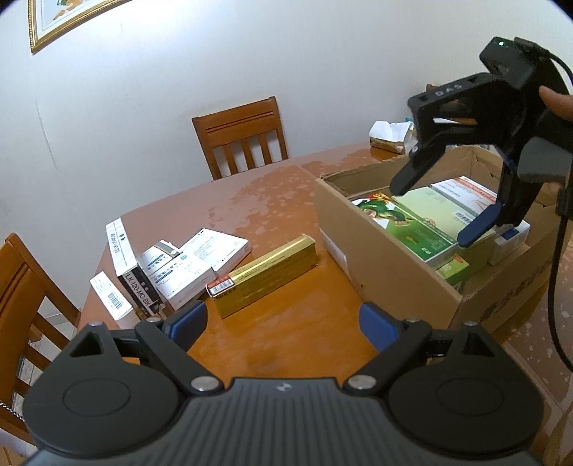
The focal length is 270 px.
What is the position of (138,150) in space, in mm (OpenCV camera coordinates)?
(-647, -405, 1012)

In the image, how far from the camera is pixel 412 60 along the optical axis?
1112 mm

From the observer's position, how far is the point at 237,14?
2.700 ft

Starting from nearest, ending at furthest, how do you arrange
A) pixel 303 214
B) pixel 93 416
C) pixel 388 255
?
pixel 93 416, pixel 388 255, pixel 303 214

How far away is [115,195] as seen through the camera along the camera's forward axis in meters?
1.08

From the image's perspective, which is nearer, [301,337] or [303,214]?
[301,337]

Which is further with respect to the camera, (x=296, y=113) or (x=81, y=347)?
(x=296, y=113)

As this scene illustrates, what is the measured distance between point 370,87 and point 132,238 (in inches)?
50.59

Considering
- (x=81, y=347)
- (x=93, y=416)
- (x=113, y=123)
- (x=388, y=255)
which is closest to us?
(x=93, y=416)

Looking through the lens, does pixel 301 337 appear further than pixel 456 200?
No

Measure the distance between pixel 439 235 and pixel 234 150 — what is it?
1.05 metres

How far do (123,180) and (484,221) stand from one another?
1295 millimetres

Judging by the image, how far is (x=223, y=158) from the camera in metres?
1.11

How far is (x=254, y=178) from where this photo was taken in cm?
61.8

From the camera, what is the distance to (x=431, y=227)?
23.8cm

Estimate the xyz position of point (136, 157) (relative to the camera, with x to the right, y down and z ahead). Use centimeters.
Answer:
(-66.1, -37.8, 102.5)

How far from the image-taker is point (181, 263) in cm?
31.8

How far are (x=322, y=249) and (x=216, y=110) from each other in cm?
95.2

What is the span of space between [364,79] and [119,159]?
4.080 ft

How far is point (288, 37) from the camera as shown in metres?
0.94

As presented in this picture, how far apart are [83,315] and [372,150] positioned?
2.460 feet

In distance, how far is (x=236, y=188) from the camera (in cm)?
58.7

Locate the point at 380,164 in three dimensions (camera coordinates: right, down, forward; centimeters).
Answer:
(12.3, -9.8, 31.3)
